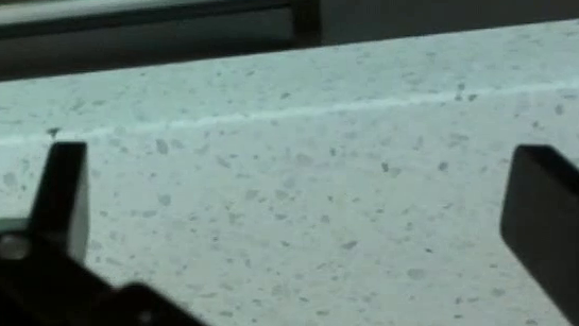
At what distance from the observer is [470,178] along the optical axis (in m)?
0.223

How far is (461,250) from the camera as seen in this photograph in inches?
9.29

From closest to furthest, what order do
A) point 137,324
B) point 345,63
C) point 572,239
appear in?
point 137,324
point 572,239
point 345,63

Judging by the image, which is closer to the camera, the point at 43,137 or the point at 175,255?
the point at 43,137

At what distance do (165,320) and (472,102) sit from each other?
0.135 metres

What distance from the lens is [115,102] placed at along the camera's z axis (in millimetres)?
211

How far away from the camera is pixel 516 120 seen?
0.700ft

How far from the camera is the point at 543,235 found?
158 millimetres

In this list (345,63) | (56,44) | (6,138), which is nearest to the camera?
(6,138)

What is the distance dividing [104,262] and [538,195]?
12.3 centimetres

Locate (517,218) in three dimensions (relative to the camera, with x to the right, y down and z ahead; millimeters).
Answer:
(44, 10, 167)

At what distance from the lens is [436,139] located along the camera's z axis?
214mm

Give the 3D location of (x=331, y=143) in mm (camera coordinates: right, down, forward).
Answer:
(11, -5, 212)

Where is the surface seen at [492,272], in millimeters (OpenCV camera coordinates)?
(56, 31, 242)

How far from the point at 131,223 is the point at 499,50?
0.112 m

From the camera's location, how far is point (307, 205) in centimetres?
22.2

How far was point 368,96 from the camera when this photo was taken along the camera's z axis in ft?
0.686

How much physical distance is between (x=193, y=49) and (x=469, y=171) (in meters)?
0.100

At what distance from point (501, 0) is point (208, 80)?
125 millimetres

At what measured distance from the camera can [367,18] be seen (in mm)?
286

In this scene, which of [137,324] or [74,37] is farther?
[74,37]

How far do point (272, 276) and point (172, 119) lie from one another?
60mm

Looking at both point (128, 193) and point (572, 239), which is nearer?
point (572, 239)
